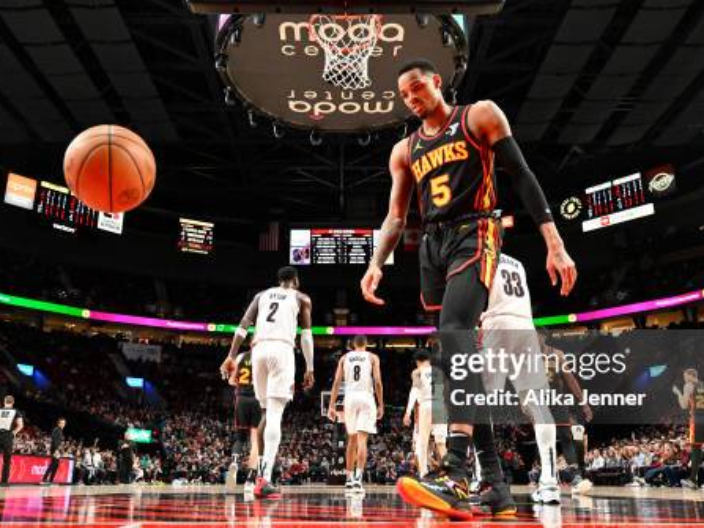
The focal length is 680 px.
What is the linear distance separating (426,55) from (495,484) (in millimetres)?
6619

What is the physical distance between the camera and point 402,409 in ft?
89.0

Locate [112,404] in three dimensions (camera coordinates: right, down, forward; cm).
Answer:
(-914, 535, 2571)

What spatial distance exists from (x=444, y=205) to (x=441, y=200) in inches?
1.4

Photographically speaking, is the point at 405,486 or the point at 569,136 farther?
the point at 569,136

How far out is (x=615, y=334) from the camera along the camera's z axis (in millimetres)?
29034

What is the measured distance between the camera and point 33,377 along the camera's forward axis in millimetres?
25481

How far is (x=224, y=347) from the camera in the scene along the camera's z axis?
31.7 metres

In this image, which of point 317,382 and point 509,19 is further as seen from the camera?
point 317,382

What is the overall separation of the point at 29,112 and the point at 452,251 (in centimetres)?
1646

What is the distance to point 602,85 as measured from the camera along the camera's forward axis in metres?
15.3

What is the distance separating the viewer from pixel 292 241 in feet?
78.4

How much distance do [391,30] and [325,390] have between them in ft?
74.0

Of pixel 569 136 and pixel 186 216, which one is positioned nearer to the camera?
pixel 569 136

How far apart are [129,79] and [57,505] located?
1241 centimetres

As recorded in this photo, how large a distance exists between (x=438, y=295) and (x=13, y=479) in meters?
14.1

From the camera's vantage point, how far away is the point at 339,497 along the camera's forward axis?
24.7ft

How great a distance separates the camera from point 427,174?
3598 millimetres

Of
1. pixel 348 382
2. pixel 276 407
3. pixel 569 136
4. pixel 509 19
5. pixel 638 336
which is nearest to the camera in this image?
pixel 276 407

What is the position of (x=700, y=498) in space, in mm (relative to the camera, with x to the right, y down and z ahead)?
(3353, 2261, 6541)

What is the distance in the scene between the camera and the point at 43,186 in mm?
21916

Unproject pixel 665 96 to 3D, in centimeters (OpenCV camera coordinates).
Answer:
(740, -394, 1610)

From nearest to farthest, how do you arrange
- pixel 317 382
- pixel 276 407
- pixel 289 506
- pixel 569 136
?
pixel 289 506
pixel 276 407
pixel 569 136
pixel 317 382
